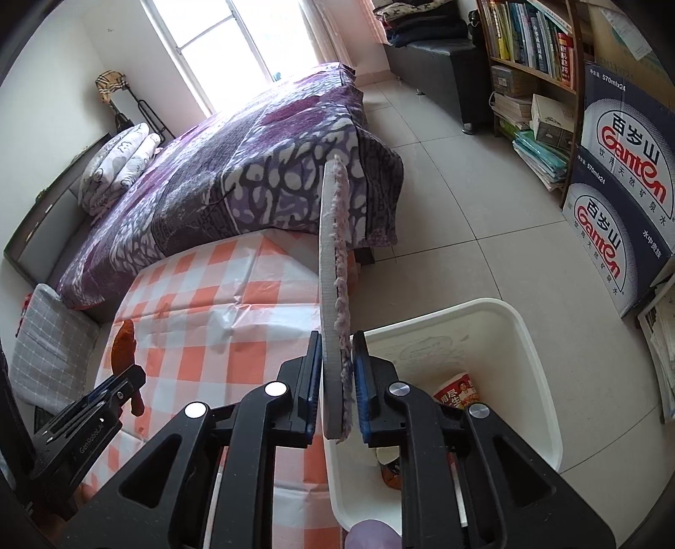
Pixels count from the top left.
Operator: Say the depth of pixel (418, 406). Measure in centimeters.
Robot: Approx. 6.7 cm.
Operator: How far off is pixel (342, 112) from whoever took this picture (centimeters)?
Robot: Approx. 47.7 cm.
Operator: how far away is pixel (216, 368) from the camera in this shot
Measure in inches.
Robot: Approx. 12.1 in.
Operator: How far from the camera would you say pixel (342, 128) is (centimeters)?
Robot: Approx. 43.0 cm.
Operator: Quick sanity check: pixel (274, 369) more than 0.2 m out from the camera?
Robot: Yes.
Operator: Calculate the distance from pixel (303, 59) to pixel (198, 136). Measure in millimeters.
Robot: Approx. 1464 mm.
